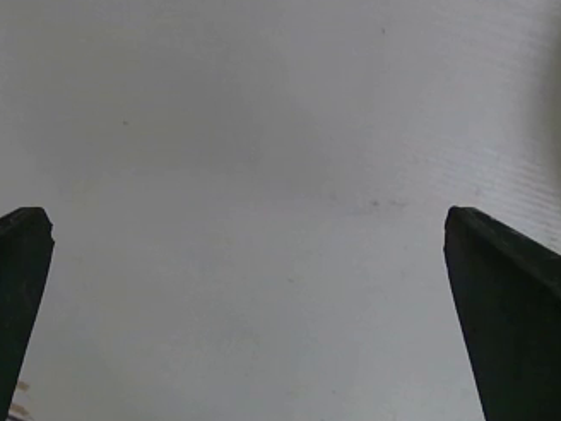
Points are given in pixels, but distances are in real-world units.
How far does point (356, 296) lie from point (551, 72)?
0.124 m

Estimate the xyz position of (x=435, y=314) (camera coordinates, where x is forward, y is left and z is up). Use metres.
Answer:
(0.292, -0.066, -0.044)

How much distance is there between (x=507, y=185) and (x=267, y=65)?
4.03 inches

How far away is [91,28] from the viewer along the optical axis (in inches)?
10.43

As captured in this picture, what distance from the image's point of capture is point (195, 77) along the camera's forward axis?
26.5cm

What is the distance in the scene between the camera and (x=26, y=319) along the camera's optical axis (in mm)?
141

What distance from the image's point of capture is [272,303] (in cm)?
30.9

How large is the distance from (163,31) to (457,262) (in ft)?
0.539

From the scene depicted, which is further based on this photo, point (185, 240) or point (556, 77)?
point (185, 240)

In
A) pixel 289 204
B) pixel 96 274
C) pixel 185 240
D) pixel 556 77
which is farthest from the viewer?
pixel 96 274

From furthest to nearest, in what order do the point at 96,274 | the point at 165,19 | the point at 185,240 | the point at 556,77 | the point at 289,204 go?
1. the point at 96,274
2. the point at 185,240
3. the point at 289,204
4. the point at 165,19
5. the point at 556,77

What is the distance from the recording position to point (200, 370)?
33.9 centimetres

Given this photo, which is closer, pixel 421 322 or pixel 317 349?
pixel 421 322

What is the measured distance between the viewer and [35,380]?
0.373 meters

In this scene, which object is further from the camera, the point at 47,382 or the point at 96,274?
the point at 47,382

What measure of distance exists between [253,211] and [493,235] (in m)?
0.173

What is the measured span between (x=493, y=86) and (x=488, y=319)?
13.7cm

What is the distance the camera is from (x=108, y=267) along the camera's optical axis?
322mm

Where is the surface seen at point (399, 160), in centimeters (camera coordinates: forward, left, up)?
(26.1, -4.6, 2.0)

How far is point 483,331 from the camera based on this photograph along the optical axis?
127mm

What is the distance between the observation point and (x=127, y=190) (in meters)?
0.299

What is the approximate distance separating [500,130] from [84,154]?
0.175 metres

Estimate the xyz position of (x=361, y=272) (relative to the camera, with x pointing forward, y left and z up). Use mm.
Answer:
(290, -35, -26)
